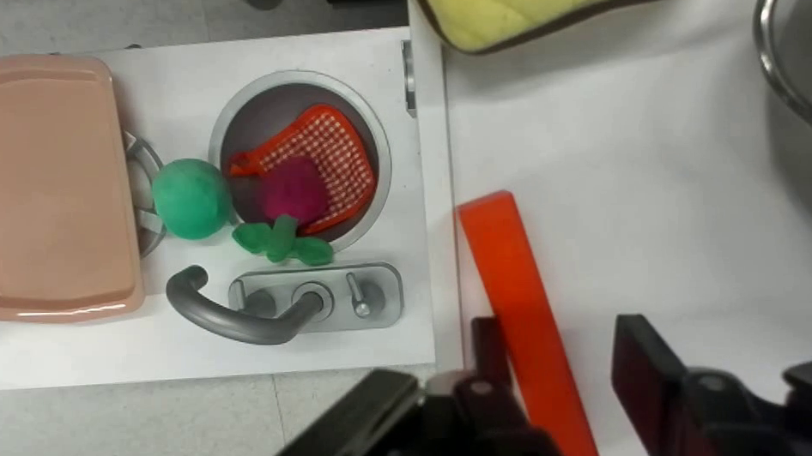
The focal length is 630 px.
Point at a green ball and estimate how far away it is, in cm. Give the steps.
Pixel: (191, 198)
Edges: (180, 159), (203, 238)
Size in the image = sqrt((203 - 180)**2 + (238 - 159)**2) = 82 px
Actual size ~ 6.6 cm
Depth = focal length * actual size / size in the image = 630 * 6.6 / 82 = 50.7 cm
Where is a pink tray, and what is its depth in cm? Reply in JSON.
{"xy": [45, 191], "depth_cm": 53.9}
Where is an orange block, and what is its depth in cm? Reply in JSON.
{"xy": [510, 264], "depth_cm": 18.4}
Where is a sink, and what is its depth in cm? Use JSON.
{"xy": [260, 123], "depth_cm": 57.5}
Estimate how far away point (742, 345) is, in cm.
20.4
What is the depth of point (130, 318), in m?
0.576
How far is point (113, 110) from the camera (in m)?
0.520
